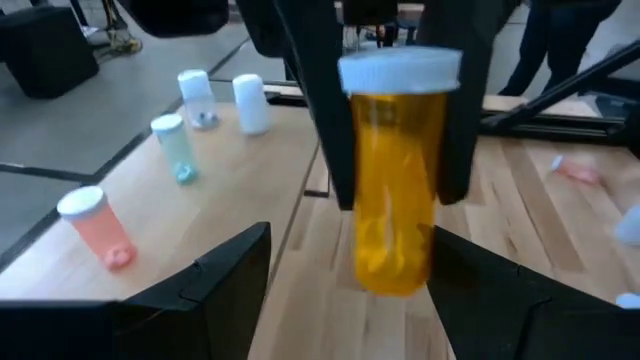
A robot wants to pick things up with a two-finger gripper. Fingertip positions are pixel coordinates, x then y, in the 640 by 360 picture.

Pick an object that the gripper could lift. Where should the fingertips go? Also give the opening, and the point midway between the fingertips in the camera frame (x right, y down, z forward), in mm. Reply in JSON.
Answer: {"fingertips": [[144, 153], [209, 146]], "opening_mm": 58, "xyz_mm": [-134, -30, 298]}

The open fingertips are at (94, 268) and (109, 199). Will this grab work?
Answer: Yes

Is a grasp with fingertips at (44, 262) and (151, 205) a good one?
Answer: Yes

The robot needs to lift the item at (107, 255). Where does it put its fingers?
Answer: [[63, 251], [137, 212]]

